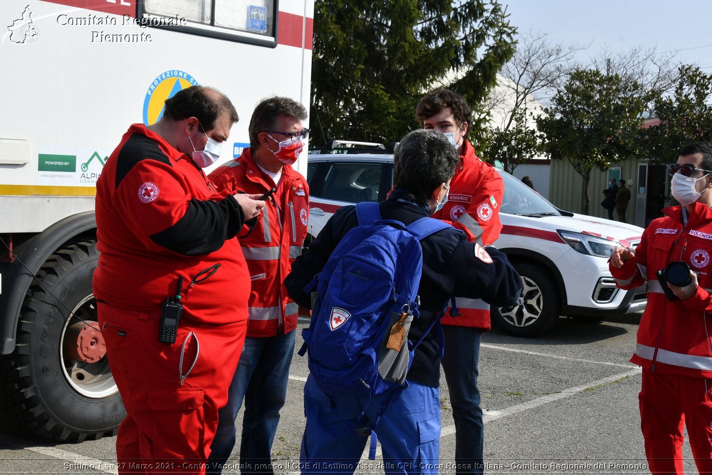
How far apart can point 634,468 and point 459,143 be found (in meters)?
2.33

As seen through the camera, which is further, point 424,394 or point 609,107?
point 609,107

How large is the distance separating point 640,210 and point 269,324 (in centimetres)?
2458

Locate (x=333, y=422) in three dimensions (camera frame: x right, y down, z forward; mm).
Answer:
(-80, 645, 2443)

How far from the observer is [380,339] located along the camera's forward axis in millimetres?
2318

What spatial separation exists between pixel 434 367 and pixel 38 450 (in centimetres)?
295

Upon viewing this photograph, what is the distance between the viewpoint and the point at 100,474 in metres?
3.96

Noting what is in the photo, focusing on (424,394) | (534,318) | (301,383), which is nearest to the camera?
(424,394)

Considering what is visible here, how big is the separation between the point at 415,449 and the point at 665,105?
845 inches

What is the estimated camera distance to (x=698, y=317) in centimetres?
330

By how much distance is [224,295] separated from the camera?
112 inches

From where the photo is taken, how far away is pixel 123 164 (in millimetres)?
2633

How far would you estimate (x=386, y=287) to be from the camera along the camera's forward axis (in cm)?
230

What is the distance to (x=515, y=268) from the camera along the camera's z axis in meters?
7.83

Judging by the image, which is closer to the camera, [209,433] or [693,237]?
[209,433]

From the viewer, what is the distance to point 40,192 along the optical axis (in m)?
4.01

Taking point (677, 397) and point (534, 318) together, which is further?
point (534, 318)

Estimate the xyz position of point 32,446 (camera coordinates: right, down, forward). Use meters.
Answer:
(-2.01, 1.30, 4.35)

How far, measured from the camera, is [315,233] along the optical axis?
8766mm

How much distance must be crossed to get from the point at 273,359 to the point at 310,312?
612mm

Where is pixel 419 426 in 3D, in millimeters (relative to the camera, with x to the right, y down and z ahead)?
(221, 653, 2426)

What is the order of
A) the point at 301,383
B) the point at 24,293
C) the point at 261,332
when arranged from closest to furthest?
the point at 261,332 → the point at 24,293 → the point at 301,383

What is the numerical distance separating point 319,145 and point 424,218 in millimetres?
18644
